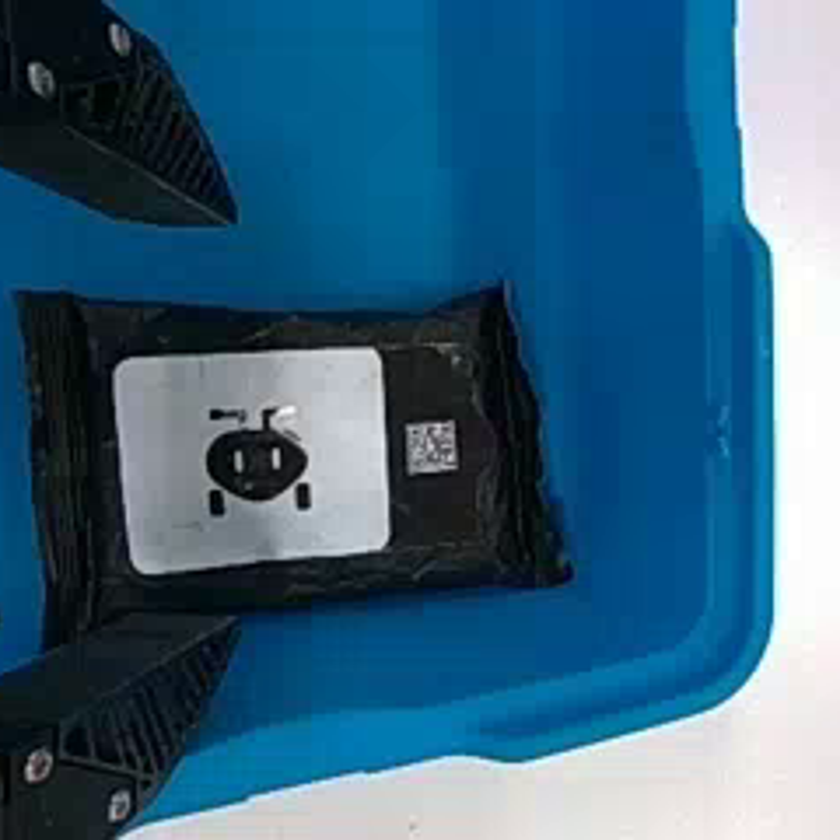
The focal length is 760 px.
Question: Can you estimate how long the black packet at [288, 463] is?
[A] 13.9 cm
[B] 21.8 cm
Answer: A

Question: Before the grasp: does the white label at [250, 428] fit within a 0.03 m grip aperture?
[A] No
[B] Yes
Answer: A

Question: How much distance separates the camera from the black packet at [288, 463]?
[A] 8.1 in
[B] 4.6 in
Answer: A

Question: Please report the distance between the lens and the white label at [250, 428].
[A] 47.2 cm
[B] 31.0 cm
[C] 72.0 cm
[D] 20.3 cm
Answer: D

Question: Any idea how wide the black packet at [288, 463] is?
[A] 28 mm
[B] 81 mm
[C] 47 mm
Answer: B

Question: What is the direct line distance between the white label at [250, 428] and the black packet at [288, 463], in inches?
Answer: 0.5 in

